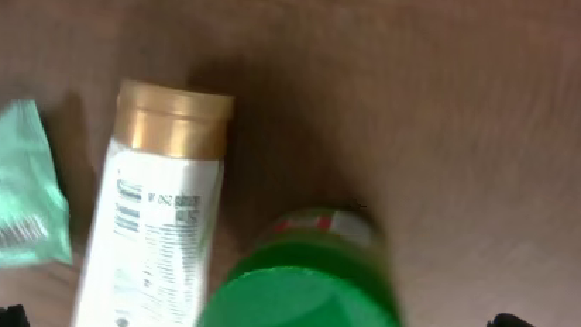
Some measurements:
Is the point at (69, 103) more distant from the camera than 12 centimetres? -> Yes.
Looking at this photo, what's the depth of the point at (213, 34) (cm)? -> The depth is 21 centimetres.
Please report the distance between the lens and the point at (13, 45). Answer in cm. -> Estimated at 23 centimetres.
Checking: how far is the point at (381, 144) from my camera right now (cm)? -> 21 centimetres.
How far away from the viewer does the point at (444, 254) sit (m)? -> Its depth is about 0.21 metres.
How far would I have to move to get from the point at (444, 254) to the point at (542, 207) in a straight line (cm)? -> 4 centimetres
